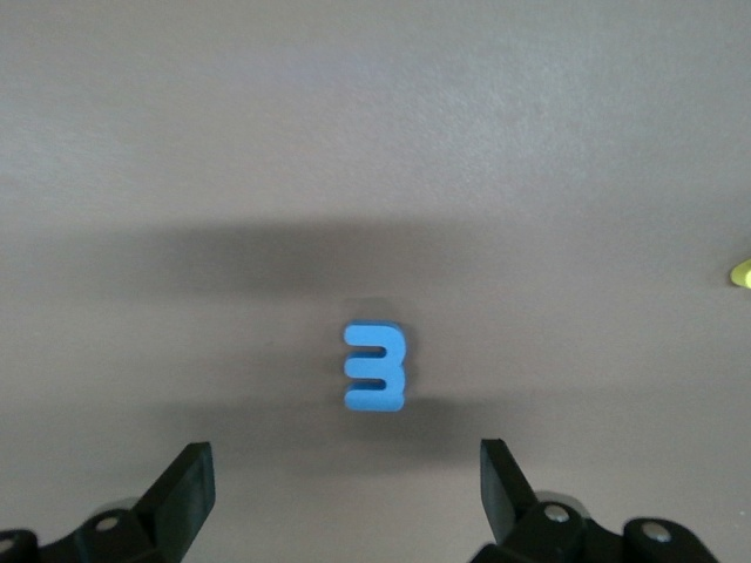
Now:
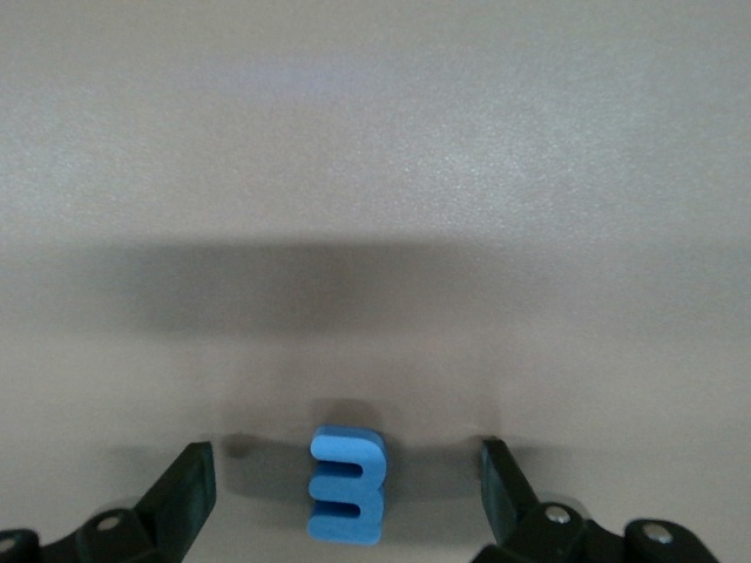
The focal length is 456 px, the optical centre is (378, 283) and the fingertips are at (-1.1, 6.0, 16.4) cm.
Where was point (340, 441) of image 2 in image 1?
[368, 328]
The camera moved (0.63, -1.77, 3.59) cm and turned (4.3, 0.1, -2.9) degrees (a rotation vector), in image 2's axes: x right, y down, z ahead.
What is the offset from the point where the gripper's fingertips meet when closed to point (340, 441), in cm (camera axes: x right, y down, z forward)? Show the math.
Same point in image 1: (368, 328)
Lens distortion: small
Without the rotation = (368, 328) rotated by (-4.3, -0.1, 2.9) degrees = (364, 362)
Shift in y = 362 - 441 = -79 px
Pixels from centre = 362 - 283 = 79 px
Depth = (focal length * move down - pixels from centre * move ahead) / shift = (456 * (-1.77) - 79 * 3.59) / (-79) = (-807.12 - 283.61) / (-79) = -1090.73 / (-79) = 13.8 cm
Right of the camera = (x - centre x) * depth / focal length = (340 - 378) * 13.8 / 456 = -1.1 cm
Down from the camera = (y - centre y) * depth / focal length = (441 - 283) * 13.8 / 456 = 4.8 cm
From the fingertips = (right, down, depth) - fingertips = (-1.1, 4.8, 13.8) - (-1.1, 6.0, 16.4) = (0.0, -1.2, -2.6) cm
If I closed now, would that point be between the fingertips? maybe
